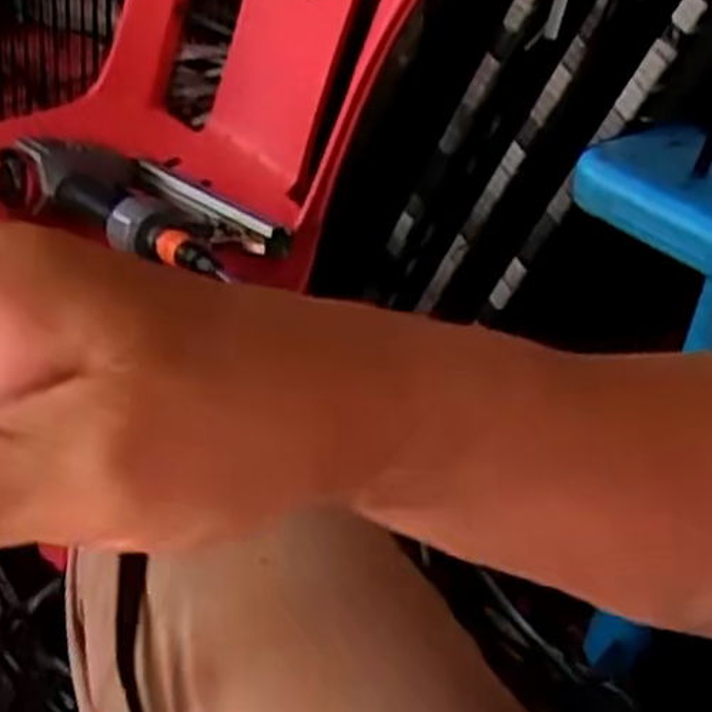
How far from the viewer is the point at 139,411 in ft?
0.617

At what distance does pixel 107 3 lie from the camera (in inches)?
75.43

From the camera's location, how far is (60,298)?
19.1 cm

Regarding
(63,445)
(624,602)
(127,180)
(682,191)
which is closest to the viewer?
(63,445)

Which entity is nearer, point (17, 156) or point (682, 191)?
point (682, 191)

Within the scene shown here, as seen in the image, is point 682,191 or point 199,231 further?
point 199,231

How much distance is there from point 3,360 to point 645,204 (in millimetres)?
598

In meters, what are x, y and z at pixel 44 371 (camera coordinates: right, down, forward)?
(-0.055, 0.003, 0.193)

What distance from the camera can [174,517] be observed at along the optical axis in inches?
7.64

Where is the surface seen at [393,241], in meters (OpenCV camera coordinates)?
(0.037, -0.114, 1.084)

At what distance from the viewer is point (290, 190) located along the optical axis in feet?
3.325

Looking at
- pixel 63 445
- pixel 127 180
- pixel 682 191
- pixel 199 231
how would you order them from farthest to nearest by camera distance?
pixel 127 180
pixel 199 231
pixel 682 191
pixel 63 445

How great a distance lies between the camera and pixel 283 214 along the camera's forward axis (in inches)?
40.82

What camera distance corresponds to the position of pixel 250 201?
3.521ft

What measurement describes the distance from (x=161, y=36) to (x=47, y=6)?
844mm

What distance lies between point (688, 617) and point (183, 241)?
0.560 metres

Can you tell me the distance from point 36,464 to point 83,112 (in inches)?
39.53

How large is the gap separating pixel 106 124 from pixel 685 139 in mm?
592

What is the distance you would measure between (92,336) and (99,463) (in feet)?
0.075

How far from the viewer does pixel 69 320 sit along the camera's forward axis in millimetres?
191

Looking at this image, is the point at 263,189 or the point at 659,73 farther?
the point at 263,189

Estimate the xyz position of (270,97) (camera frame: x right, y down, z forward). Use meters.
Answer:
(-0.093, -0.280, 1.165)

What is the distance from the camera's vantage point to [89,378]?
191 millimetres
